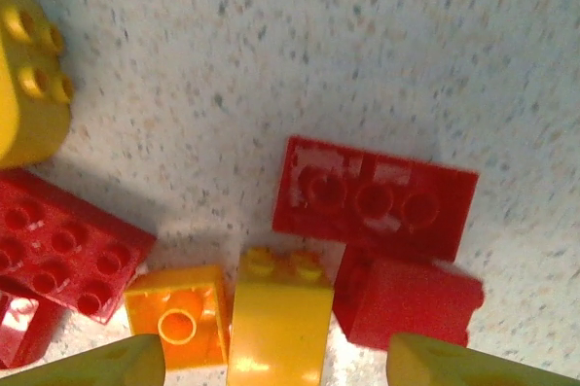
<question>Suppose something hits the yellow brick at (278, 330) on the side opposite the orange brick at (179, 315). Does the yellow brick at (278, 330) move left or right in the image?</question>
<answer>left</answer>
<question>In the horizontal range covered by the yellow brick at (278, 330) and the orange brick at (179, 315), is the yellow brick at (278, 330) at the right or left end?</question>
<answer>right</answer>
